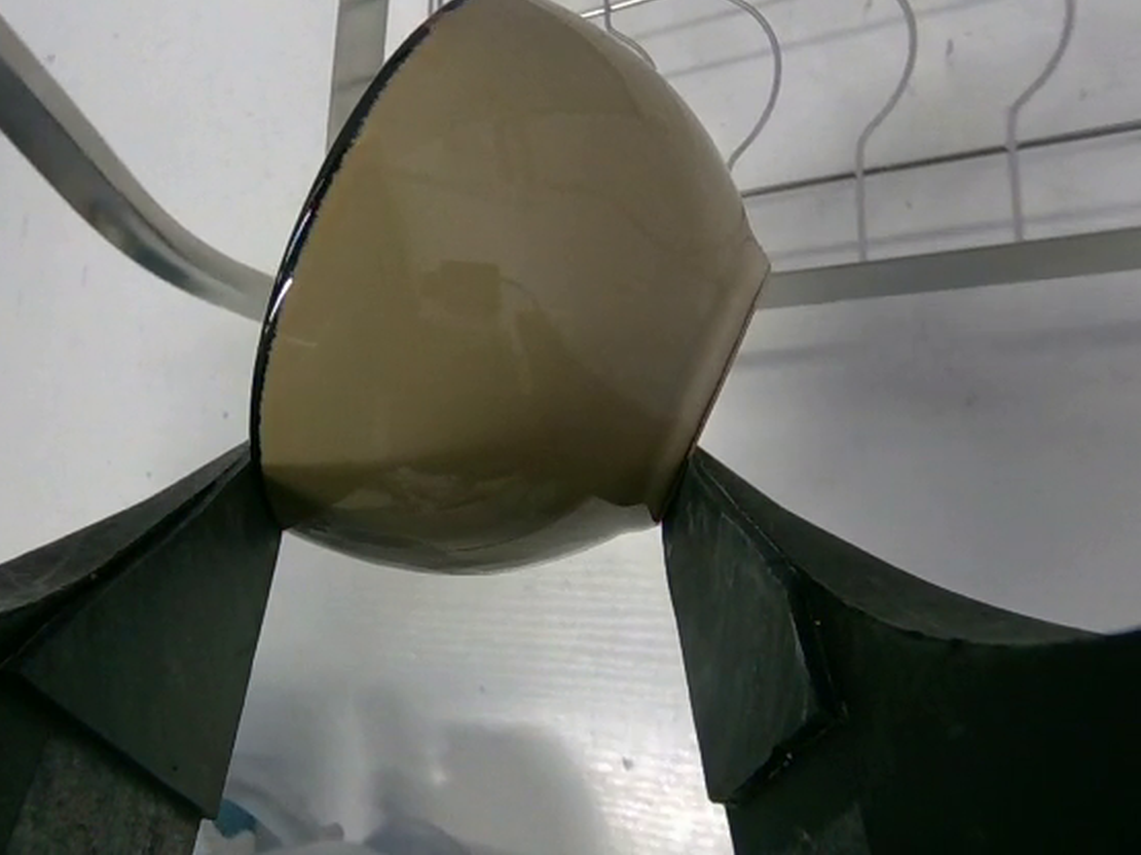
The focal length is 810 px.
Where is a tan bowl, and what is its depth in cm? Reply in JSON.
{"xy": [521, 274], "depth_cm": 10.8}
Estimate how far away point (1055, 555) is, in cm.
23.2
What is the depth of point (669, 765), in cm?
26.8
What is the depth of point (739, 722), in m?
0.100
